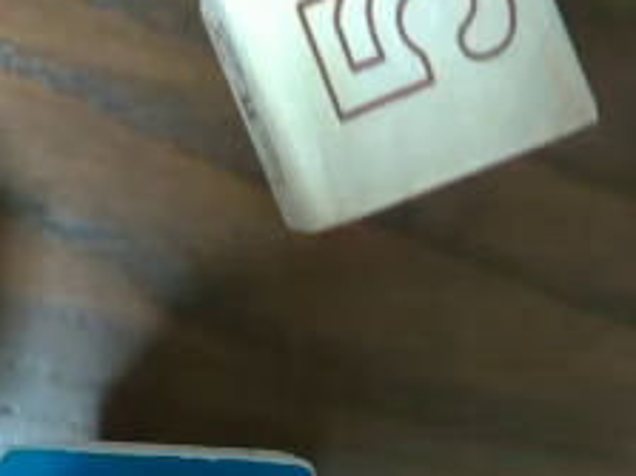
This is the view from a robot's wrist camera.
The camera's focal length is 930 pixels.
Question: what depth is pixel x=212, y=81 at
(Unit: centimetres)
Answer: Depth: 12.1 cm.

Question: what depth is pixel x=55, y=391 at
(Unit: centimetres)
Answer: Depth: 11.9 cm.

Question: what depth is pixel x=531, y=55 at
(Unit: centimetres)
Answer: Depth: 9.5 cm.

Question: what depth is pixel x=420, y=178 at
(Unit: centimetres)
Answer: Depth: 9.4 cm.

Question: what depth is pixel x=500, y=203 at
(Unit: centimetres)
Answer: Depth: 12.7 cm.

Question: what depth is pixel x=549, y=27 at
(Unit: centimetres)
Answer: Depth: 9.5 cm.

